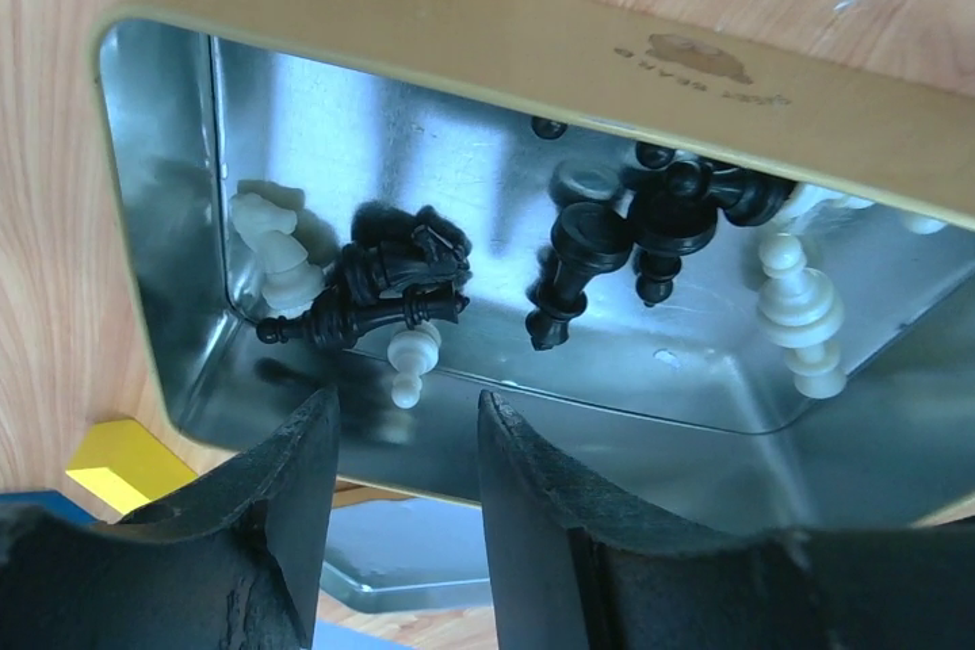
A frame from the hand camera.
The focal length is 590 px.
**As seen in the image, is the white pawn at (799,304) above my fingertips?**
Yes.

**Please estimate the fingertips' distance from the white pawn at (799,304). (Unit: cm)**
9.8 cm.

